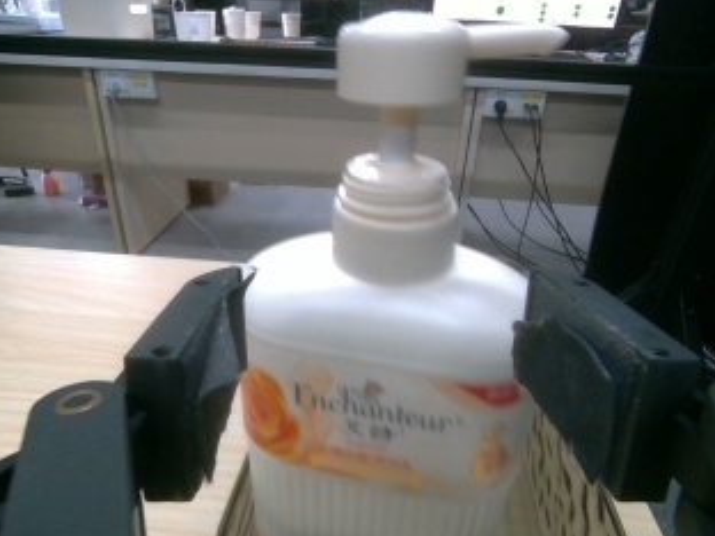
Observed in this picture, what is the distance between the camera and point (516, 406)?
143 mm

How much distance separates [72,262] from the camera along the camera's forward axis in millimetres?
513

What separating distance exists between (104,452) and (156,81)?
65.31 inches

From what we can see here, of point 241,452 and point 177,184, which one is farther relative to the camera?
point 177,184

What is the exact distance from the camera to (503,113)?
1422 millimetres

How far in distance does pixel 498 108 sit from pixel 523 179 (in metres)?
0.224

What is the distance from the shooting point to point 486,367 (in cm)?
13.2

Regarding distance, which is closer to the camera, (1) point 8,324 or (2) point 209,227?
(1) point 8,324

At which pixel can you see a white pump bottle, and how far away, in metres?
(386, 337), 0.136 metres

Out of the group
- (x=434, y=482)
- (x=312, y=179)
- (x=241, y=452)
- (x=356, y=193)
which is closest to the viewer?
(x=356, y=193)

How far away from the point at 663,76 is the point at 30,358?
1173mm

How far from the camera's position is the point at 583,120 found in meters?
1.395

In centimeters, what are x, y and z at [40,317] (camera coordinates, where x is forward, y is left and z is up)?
(42.6, 28.0, -4.3)

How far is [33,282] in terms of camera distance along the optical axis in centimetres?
47.5

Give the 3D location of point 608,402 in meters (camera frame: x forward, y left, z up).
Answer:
(0.073, -0.036, -0.019)

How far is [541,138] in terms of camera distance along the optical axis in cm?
143.4

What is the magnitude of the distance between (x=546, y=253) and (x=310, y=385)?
1.762m

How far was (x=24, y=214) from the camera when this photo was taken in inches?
82.87
